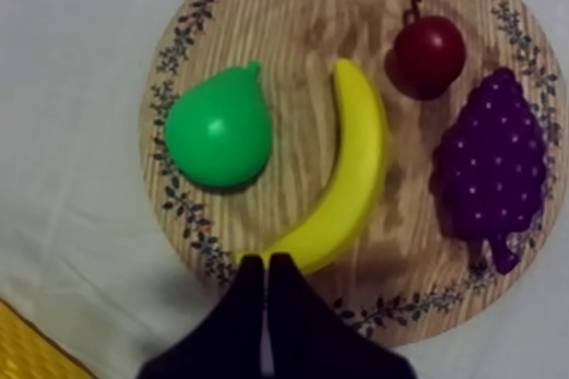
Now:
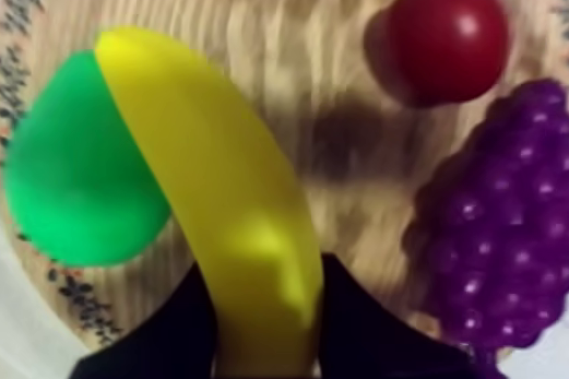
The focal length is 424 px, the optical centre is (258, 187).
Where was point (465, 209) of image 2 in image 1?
[459, 144]
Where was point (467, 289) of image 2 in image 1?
[471, 192]
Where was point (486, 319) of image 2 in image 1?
[488, 211]
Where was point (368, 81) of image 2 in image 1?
[391, 88]
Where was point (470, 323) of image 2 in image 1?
[477, 215]
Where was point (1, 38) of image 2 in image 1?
[159, 75]
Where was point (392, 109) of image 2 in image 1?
[408, 103]
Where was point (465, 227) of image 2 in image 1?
[461, 153]
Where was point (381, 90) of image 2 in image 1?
[399, 92]
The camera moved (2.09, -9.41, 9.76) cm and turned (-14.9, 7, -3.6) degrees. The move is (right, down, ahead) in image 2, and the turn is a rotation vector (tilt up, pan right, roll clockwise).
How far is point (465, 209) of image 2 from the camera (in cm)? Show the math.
Same point in image 1: (459, 144)
Lens distortion: too large to triangulate
Depth by eye ≈ 15.2 cm
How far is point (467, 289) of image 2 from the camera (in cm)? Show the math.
Same point in image 1: (471, 192)
Lens distortion: too large to triangulate
Depth by eye ≈ 15.0 cm
